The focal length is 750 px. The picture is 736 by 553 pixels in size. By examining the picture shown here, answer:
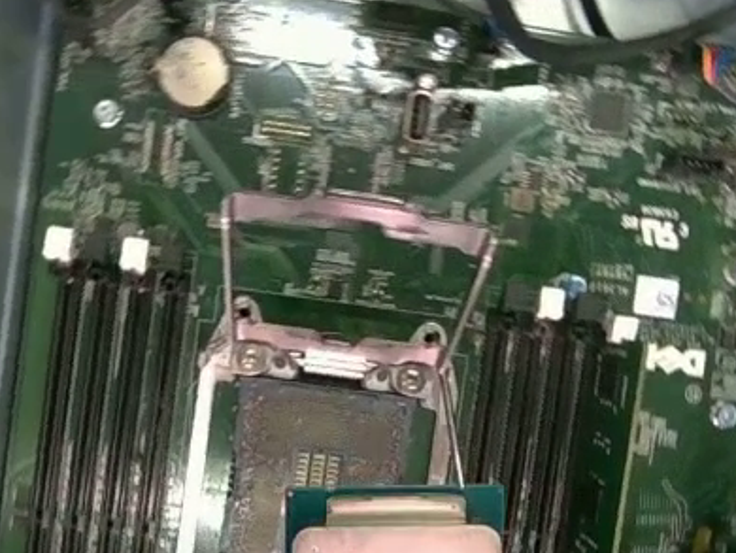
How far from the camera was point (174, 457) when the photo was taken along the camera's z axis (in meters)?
0.217

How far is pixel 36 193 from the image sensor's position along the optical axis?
21.6 cm

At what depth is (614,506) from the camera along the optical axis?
195 mm

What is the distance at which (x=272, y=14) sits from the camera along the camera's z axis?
0.733 ft

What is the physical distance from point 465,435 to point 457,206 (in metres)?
0.068

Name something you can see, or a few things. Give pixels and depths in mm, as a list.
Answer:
- motherboard [321, 172]: 223 mm
- socket [321, 455]: 218 mm

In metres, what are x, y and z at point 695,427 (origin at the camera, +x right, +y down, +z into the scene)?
(0.101, 0.046, 0.228)

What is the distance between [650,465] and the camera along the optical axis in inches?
8.94

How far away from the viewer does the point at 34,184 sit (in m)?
0.216

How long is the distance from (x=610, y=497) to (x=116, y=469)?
14.0cm

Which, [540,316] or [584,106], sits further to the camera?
[584,106]

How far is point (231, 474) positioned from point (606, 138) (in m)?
0.151

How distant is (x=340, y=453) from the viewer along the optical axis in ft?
0.715

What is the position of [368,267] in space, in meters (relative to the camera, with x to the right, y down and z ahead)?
(0.000, -0.003, 0.223)

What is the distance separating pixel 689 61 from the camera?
23.1 cm

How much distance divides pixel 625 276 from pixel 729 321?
3.6cm
